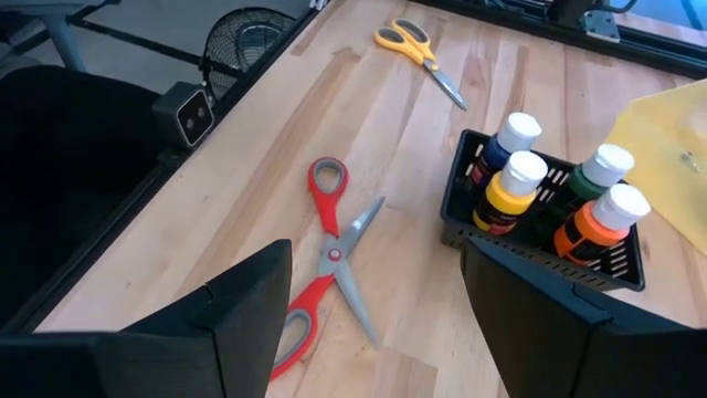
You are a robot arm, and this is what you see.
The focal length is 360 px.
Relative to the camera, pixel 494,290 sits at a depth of 9.3 centimeters.
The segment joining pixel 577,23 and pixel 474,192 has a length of 42.5 centimeters.
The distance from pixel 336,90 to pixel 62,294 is 32.8 centimeters.
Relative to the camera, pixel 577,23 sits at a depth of 55.1 centimeters.
